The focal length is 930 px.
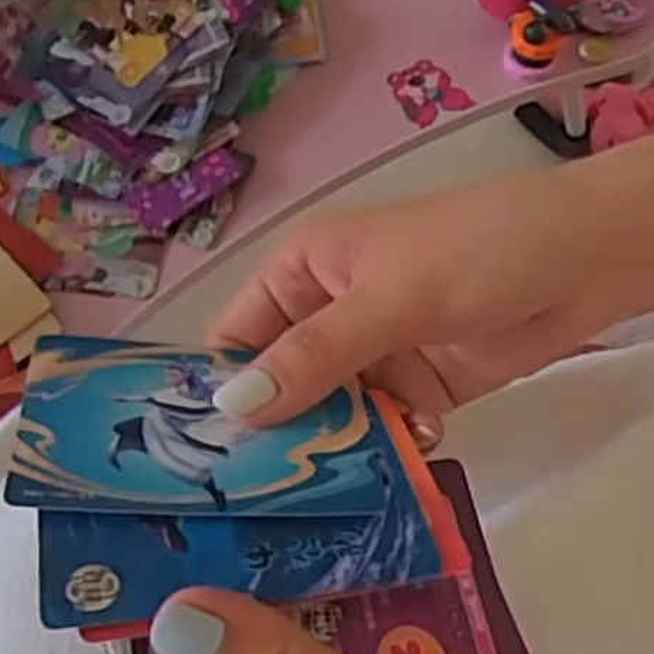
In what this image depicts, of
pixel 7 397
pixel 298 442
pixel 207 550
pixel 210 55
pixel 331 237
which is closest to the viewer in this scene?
pixel 207 550

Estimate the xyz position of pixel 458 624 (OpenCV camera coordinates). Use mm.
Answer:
(30, 67, 217)

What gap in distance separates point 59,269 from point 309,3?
21.6 centimetres

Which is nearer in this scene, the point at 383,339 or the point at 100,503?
the point at 100,503

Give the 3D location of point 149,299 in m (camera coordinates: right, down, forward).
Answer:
(-0.091, -0.014, 0.471)

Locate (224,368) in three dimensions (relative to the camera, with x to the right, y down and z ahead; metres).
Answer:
(-0.027, 0.011, 0.247)

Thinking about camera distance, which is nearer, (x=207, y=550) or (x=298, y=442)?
(x=207, y=550)

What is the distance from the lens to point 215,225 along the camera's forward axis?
1.618 ft

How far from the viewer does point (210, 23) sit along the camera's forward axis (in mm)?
504

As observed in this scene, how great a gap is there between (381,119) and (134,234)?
15.7 centimetres

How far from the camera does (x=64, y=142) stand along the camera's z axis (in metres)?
0.502

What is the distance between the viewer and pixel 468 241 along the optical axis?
244mm

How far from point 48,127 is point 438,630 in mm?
382

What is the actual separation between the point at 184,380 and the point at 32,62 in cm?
33.7

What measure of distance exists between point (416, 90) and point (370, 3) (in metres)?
0.075

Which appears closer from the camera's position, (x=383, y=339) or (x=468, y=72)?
(x=383, y=339)

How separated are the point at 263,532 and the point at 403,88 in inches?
15.00

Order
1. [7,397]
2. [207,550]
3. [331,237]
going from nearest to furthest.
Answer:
[207,550], [331,237], [7,397]

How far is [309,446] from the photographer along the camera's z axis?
0.749 feet

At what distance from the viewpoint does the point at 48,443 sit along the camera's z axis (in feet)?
0.701

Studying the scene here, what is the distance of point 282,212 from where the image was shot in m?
0.505

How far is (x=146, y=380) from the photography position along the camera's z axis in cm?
23.7

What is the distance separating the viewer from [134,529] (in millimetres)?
204
